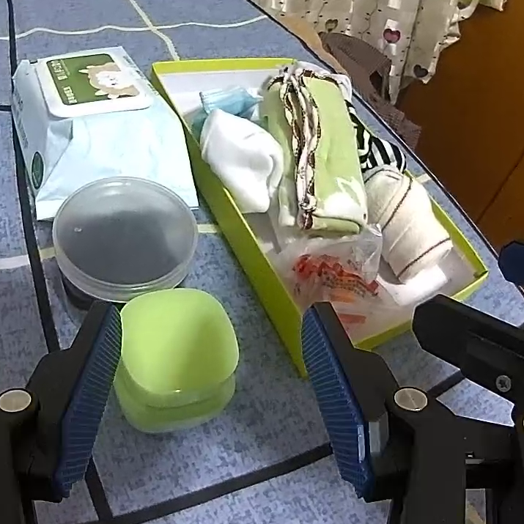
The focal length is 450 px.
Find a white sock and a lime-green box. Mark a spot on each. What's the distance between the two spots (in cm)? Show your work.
White sock: pixel (240, 152), depth ≈ 26.7 cm
Lime-green box: pixel (273, 294), depth ≈ 24.4 cm
Offset across the image ≈ 8.2 cm
Depth offset = 26.7 − 24.4 = 2.3 cm
Straight-line distance = √(offset across the image² + depth offset²) = √(8.2² + 2.3²) = 8.5 cm
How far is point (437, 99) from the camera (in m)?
1.037
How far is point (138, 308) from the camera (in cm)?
18.2
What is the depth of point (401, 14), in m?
0.907
